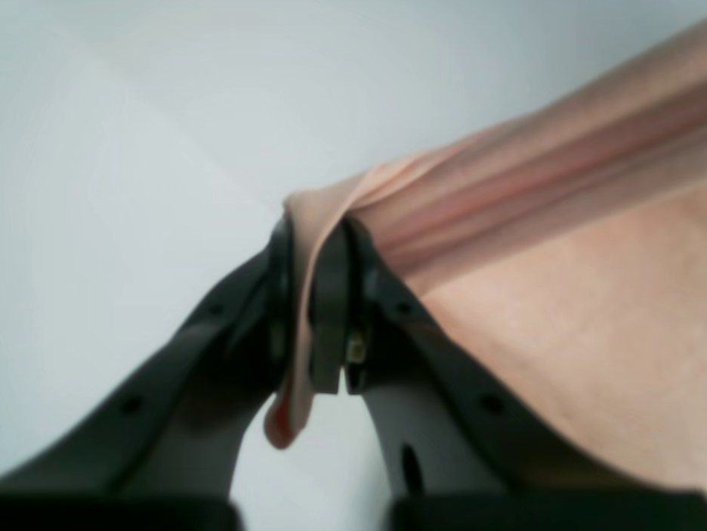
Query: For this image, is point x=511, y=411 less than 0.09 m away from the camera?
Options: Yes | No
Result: Yes
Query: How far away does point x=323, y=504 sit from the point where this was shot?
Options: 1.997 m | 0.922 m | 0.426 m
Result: 0.426 m
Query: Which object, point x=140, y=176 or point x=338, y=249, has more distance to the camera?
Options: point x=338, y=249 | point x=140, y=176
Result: point x=140, y=176
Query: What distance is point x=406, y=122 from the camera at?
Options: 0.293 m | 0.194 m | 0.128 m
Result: 0.293 m
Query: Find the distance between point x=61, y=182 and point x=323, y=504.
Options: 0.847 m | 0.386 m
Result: 0.386 m
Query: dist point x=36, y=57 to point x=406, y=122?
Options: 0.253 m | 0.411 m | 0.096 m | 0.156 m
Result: 0.253 m
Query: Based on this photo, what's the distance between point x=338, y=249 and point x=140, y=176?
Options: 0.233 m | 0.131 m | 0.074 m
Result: 0.233 m
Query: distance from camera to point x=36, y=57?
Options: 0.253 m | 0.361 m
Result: 0.253 m
